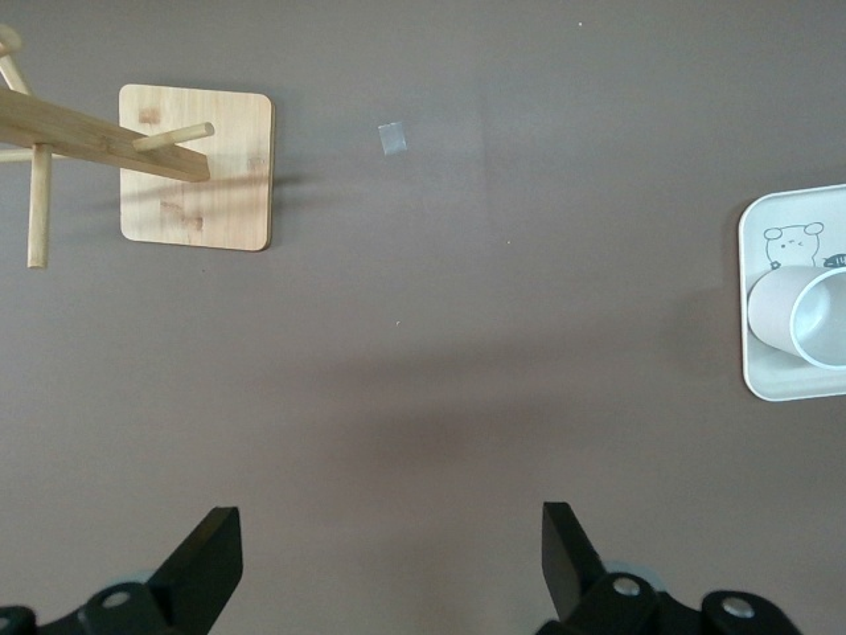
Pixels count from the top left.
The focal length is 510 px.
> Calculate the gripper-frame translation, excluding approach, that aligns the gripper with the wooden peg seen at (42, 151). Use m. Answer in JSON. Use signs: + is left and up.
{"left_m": 0.236, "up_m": 0.158}
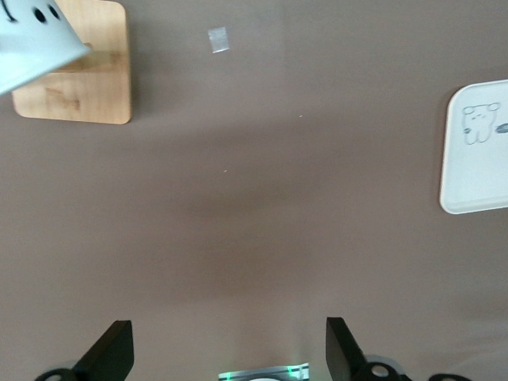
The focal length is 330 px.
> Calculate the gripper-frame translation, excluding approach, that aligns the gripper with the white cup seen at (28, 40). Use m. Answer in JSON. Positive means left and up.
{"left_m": 0.137, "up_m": 0.164}
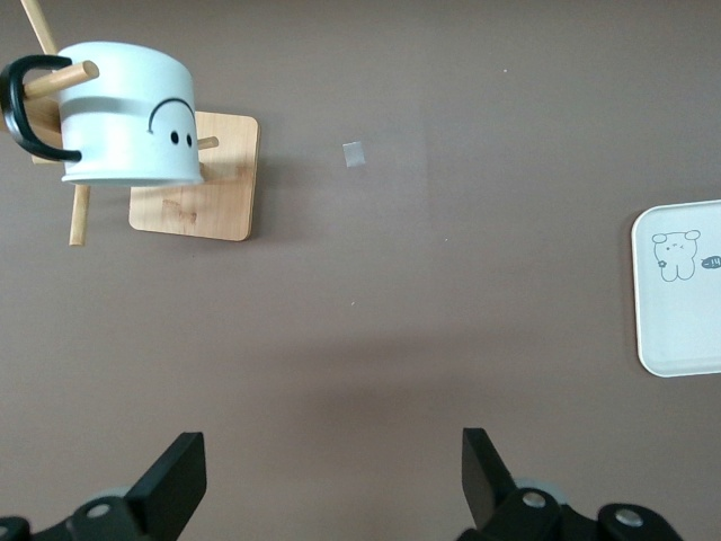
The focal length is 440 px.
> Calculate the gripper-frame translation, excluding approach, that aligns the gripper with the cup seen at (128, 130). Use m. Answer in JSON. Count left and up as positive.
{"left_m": 0.150, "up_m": 0.149}
